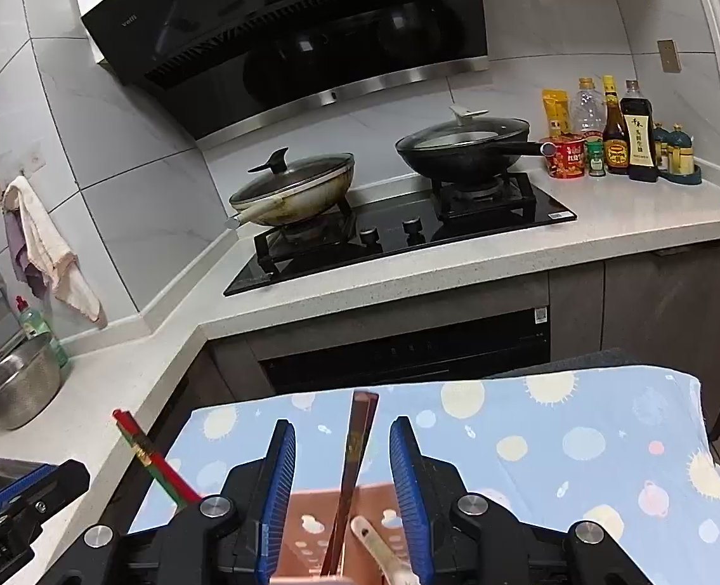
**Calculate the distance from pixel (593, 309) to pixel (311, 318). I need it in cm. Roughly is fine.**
55

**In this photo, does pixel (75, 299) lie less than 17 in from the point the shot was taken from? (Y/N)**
N.

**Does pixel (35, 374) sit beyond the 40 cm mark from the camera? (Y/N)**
Y.

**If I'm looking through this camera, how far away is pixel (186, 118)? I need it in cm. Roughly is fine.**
100

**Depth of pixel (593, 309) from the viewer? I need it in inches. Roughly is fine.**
27

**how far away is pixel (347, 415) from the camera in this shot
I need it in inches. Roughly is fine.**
19

